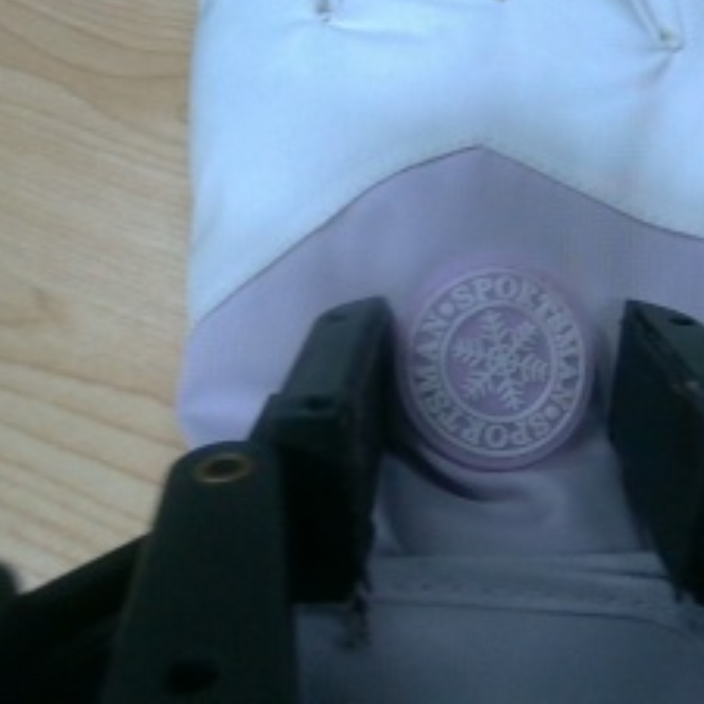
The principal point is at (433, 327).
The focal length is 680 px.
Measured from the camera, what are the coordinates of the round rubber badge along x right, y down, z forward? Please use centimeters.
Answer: (0.9, 0.3, 9.6)
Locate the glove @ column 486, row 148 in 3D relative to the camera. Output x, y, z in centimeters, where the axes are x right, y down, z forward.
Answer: (0.8, -2.9, 10.9)
